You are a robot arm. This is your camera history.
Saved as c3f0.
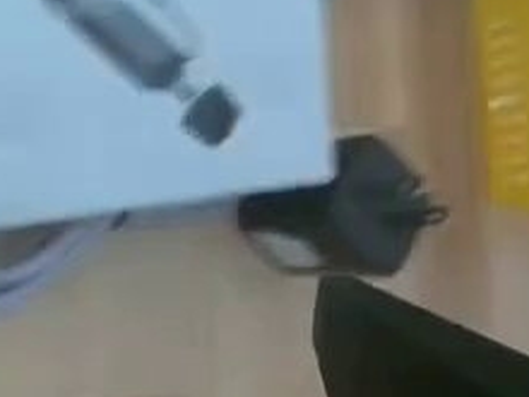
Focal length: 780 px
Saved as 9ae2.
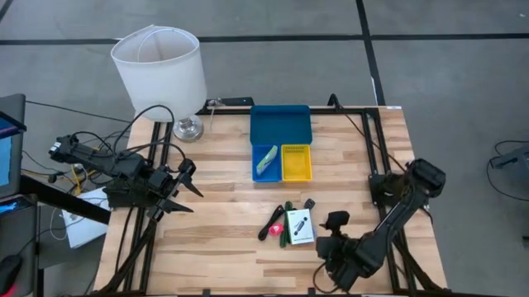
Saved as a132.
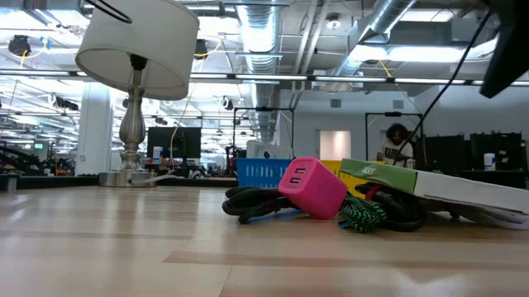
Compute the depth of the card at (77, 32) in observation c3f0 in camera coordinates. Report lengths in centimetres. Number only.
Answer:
16.7
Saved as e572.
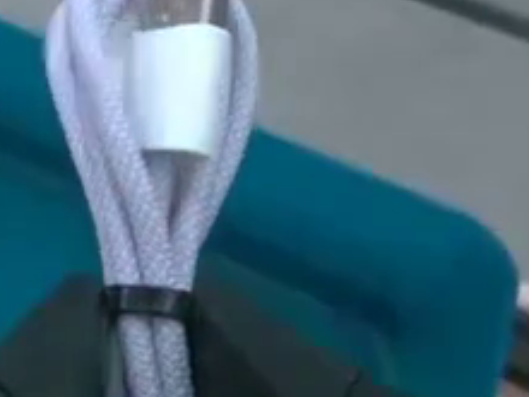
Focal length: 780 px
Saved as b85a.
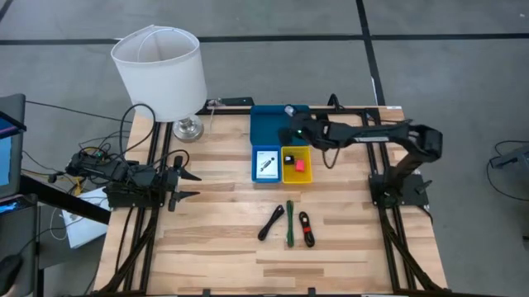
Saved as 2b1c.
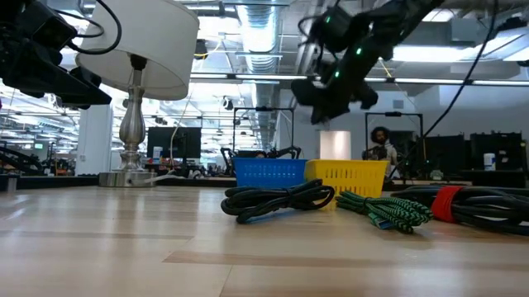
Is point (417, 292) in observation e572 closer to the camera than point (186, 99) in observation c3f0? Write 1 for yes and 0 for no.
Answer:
0
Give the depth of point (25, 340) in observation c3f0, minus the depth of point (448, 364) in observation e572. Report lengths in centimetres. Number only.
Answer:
-5.5
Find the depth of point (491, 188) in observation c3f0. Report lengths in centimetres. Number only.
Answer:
31.9
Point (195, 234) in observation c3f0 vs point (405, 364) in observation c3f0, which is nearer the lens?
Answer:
point (405, 364) in observation c3f0
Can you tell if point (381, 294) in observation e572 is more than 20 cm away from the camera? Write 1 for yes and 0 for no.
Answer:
1
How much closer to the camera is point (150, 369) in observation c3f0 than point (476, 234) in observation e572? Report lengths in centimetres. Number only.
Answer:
3.7
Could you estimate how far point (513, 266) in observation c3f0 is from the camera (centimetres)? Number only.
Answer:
33.2
